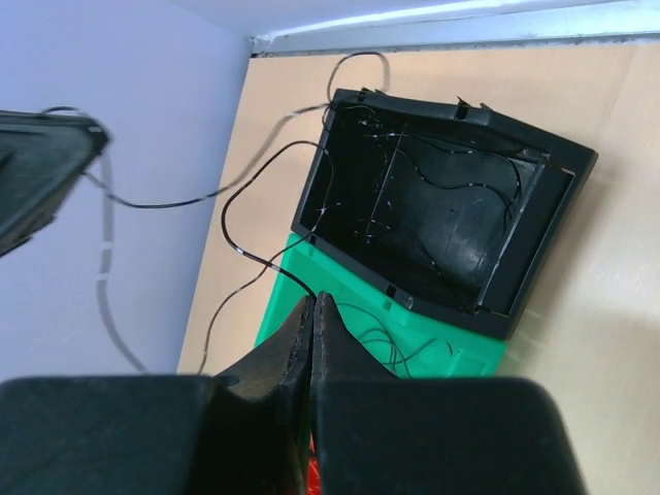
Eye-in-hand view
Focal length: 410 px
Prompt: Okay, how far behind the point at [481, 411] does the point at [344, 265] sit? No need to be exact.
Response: 256 mm.

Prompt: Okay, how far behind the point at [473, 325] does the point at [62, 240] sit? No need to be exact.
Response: 340 mm.

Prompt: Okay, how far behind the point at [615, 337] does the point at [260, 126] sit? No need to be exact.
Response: 332 mm.

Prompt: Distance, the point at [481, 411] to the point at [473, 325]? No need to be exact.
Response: 225 mm.

